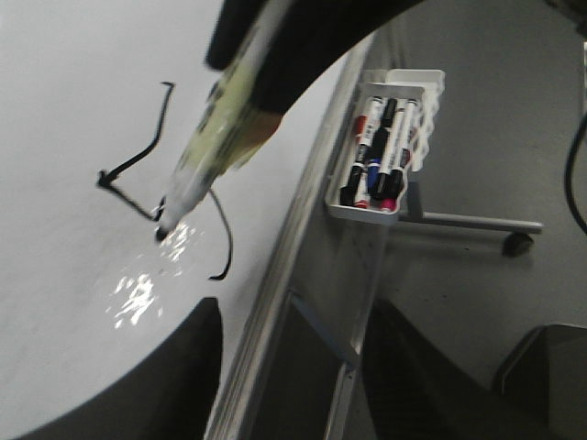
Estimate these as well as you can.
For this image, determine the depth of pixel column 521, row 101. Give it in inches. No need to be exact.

about 56 inches

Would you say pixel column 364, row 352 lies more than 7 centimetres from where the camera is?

yes

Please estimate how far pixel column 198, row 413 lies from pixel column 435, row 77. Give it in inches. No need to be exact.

about 26 inches

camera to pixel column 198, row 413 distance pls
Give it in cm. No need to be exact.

about 9 centimetres

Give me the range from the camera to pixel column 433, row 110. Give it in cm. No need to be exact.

about 65 centimetres

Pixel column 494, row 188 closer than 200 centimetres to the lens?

yes

